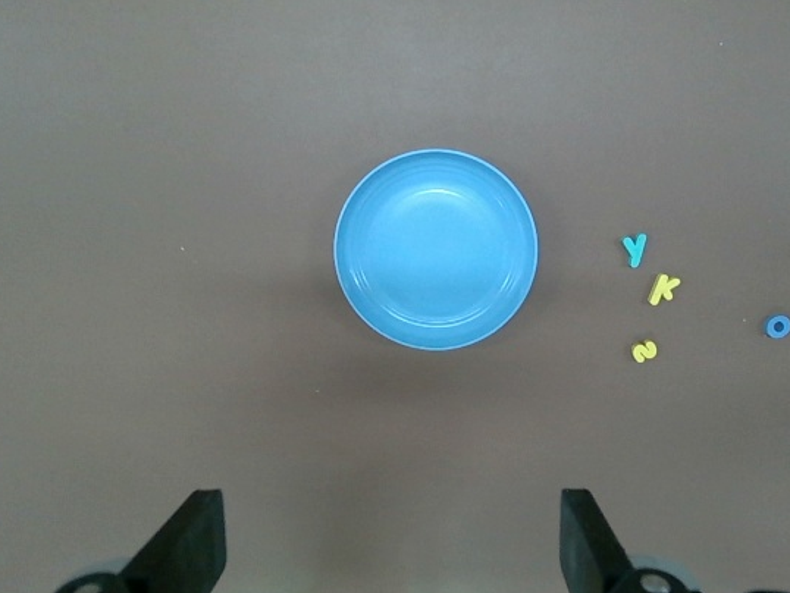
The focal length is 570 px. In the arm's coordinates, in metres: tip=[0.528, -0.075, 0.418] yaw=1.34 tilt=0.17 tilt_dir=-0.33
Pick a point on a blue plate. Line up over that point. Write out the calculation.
Blue plate: pixel (436, 232)
Where the gripper would land: (426, 243)
Gap right in the picture ~ 0.011 m
Gap up in the picture ~ 0.011 m
Picture right, in the arm's axes = (cos(yaw), sin(yaw)) = (cos(1.34), sin(1.34)) = (0.229, 0.973)
Picture up, in the arm's axes = (-sin(yaw), cos(yaw)) = (-0.973, 0.229)
Move = gap right * picture right + gap up * picture up = 0.011 * (0.229, 0.973) + 0.011 * (-0.973, 0.229) = (-0.008, 0.013) m
Target = tip + move = (0.528, -0.075) + (-0.008, 0.013) = (0.520, -0.062) m
Distance to move = sqrt((-0.008)**2 + 0.013**2) = 0.015 m
Lined up to begin with (within 0.02 m)? 0.015 < 0.02, so yes
